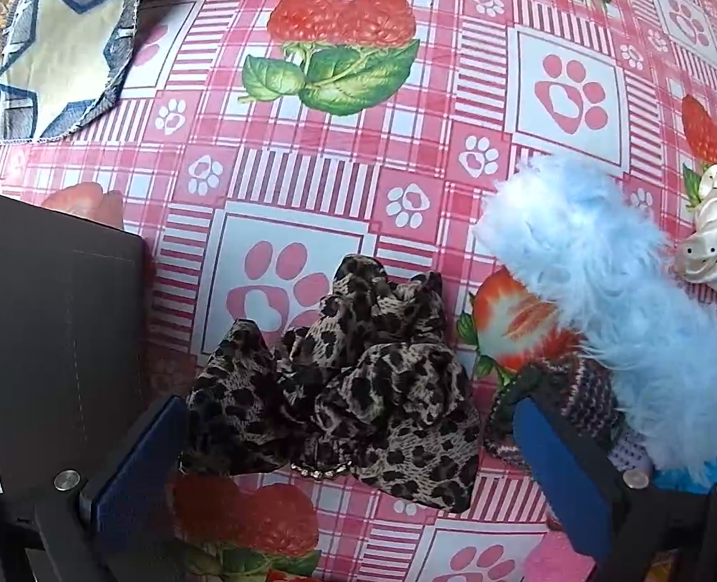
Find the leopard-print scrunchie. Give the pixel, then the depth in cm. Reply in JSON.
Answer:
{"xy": [352, 392], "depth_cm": 11.6}

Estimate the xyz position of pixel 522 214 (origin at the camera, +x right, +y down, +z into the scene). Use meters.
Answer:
(0.055, -0.025, 0.120)

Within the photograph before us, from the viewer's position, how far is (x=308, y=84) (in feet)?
0.52

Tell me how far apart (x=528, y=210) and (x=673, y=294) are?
0.06 metres

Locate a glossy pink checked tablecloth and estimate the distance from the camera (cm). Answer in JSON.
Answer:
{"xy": [359, 158], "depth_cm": 15.8}

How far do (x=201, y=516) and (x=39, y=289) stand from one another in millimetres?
134

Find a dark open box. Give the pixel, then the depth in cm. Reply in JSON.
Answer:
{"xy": [56, 322], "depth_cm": 10.0}

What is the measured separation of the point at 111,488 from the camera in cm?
6.3

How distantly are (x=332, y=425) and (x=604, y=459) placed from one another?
79mm

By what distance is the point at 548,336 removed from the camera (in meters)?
0.15

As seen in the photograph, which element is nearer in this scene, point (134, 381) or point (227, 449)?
point (227, 449)

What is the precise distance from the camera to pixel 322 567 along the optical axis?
156 millimetres

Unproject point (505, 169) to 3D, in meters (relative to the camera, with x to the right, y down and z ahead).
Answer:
(0.065, -0.053, 0.156)

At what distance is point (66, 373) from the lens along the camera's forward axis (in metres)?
0.10

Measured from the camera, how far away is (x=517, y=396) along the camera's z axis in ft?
0.46

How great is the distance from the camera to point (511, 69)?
15.6 cm

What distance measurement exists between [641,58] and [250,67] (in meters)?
0.22

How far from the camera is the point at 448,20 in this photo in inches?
6.19

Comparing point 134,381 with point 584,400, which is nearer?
point 584,400
